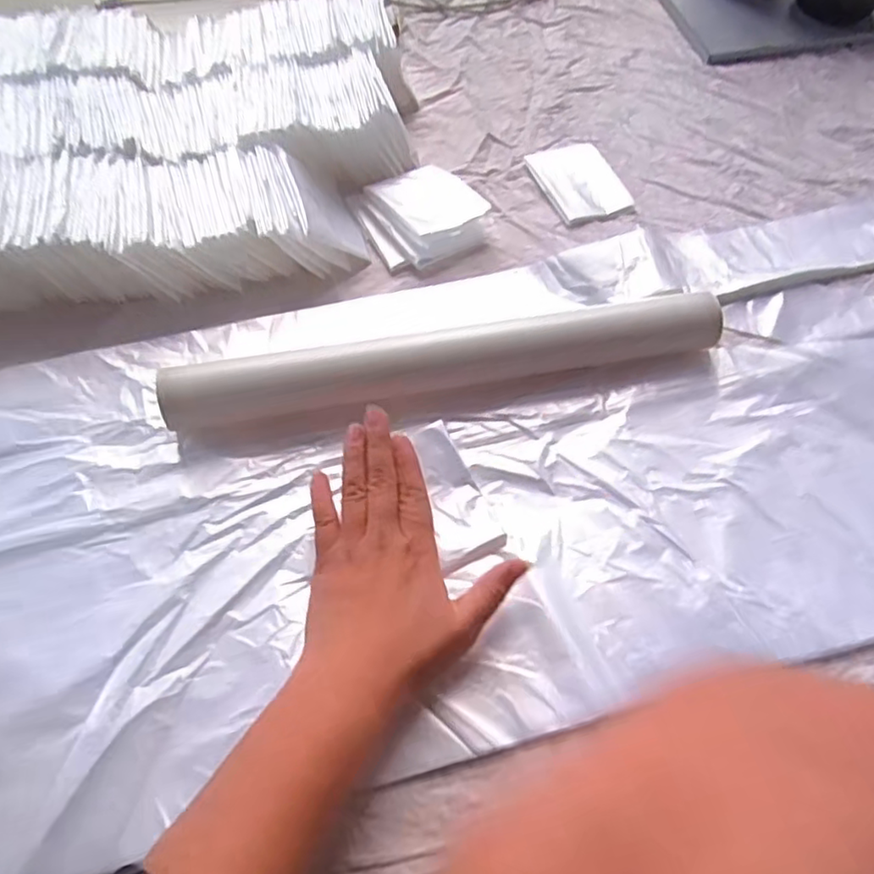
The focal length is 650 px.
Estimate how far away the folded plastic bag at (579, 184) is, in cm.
54.4
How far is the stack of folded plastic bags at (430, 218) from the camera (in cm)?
51.1
